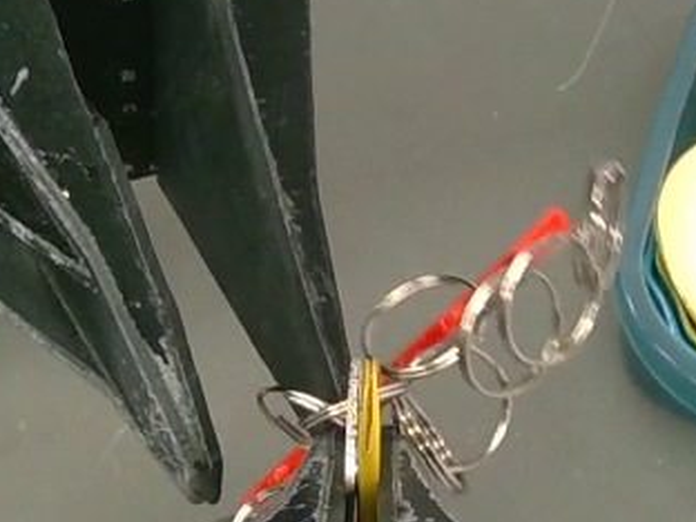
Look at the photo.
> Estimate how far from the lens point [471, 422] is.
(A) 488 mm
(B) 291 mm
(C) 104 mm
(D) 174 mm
(A)
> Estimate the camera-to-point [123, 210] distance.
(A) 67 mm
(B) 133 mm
(B)
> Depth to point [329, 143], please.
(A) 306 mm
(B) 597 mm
(B)
